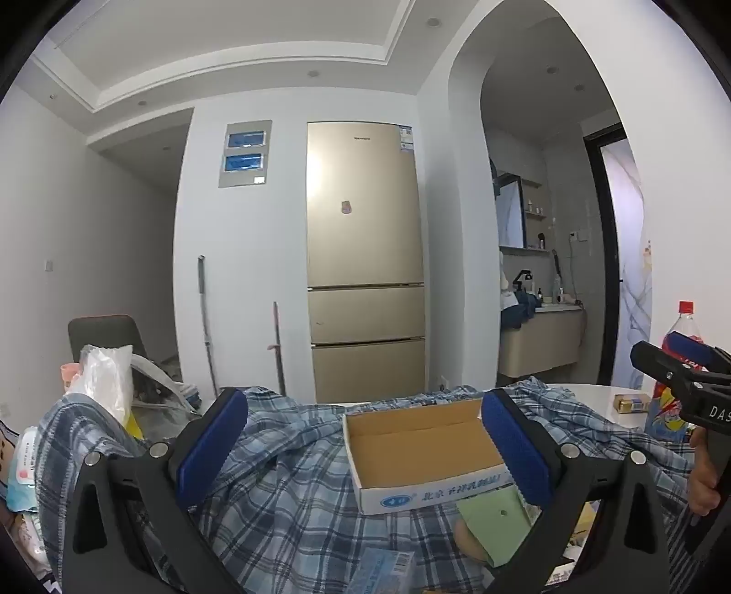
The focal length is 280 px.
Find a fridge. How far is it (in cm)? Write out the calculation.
Position in the image: (364, 221)
Endpoints: (307, 263), (423, 259)
Span in pixels = √((423 − 307)² + (263 − 259)²) = 116 px
Physical span ≈ 52.2 cm
Depth = focal length × physical span / span in pixels = 280 × 52.2 / 116 = 126.0 cm
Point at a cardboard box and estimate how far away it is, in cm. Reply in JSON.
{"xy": [420, 456], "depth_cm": 34.3}
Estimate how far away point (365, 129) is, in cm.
117.6
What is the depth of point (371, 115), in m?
1.68
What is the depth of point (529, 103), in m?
1.39
